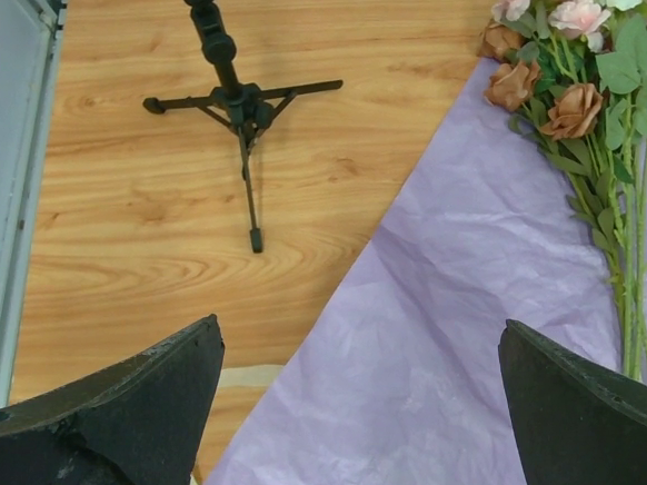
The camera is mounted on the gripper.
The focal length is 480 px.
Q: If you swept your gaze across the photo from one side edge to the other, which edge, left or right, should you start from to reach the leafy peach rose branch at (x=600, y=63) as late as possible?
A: Left
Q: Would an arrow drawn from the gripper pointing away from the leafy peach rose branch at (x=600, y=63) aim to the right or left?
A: Left
